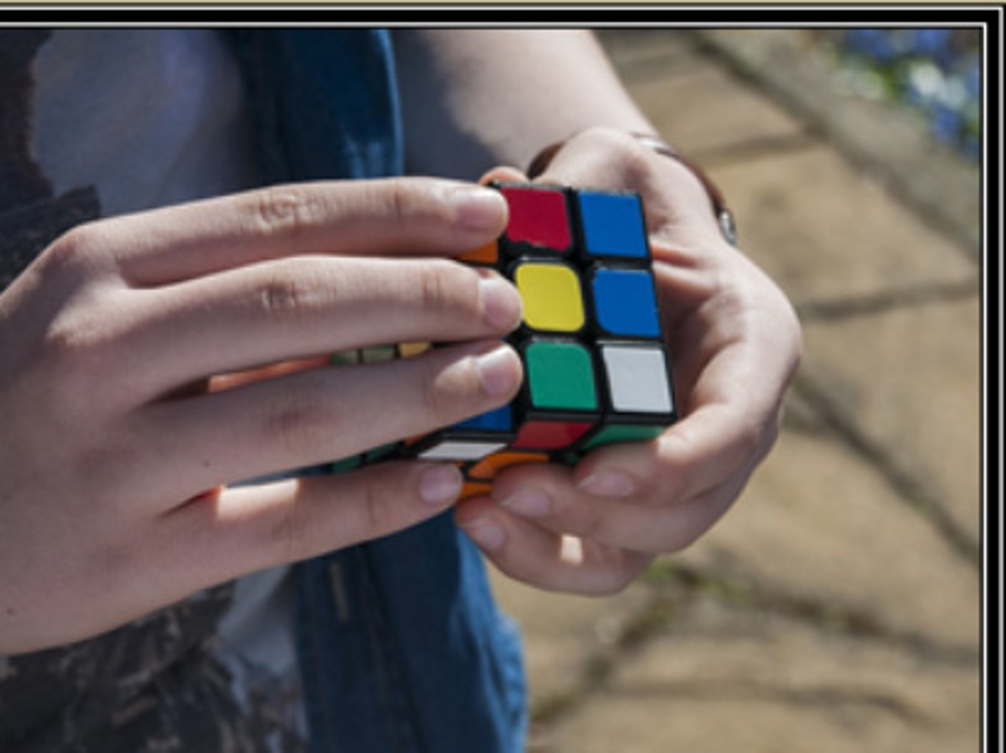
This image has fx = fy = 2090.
Input: Distance to the denim jacket at pixel (357, 604) exceeds distance to the spot at (67, 589) by how much? Use a full sentence.
Output: The distance from the camera to the denim jacket at pixel (357, 604) minus the distance to the spot at (67, 589) comes out to 5.0 inches.
Input: what depth is the rubik's cube at
Use a full sentence.
Output: The depth at the rubik's cube is 18.5 inches.
Input: Estimate how far from the lens the spot at (266, 651) is. Use a full sentence.
Output: Judging by eye, the spot at (266, 651) is 21.6 inches from the camera.
Input: Find the depth of the spot at (582, 271). Use a full sentence.
Output: The camera sees the spot at (582, 271) at a depth of 19.0 inches.
Input: camera to the spot at (361, 126) distance pls
Use a full sentence.
Output: The depth of the spot at (361, 126) is 21.1 inches.
Input: The spot at (361, 126) from the denim jacket at pixel (357, 604), distance? Use a full sentence.
Output: The spot at (361, 126) and the denim jacket at pixel (357, 604) are 5.0 inches apart.
